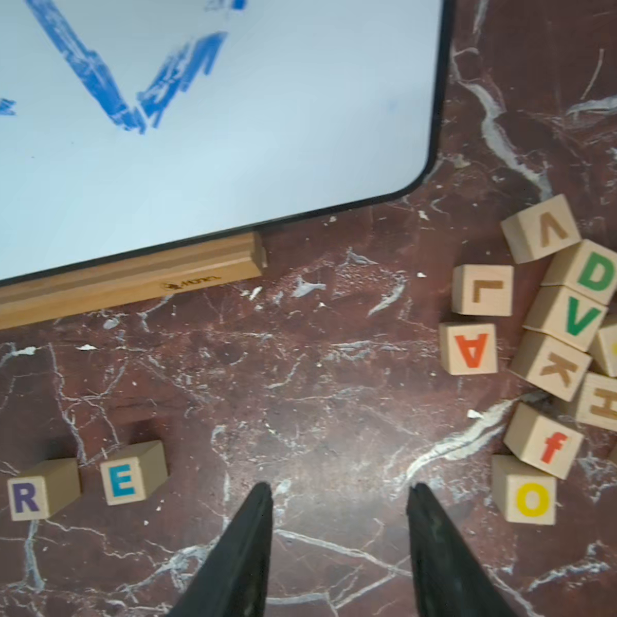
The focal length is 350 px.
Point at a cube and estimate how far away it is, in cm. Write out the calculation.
Location: (539, 230)
Endpoints: (531, 207), (550, 254)
Size in pixels = √((550 - 531)² + (254 - 207)²) = 51 px
True size ≈ 3.0 cm
Depth = focal length × true size / size in pixels = 350 × 3.0 / 51 = 20.6 cm
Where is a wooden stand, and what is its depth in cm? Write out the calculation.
Location: (217, 262)
Endpoints: (108, 264), (117, 304)
Size in pixels = √((117 - 108)² + (304 - 264)²) = 41 px
True size ≈ 2.4 cm
Depth = focal length × true size / size in pixels = 350 × 2.4 / 41 = 20.5 cm
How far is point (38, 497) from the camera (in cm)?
25.0
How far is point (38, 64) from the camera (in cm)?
12.2
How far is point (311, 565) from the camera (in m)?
0.264
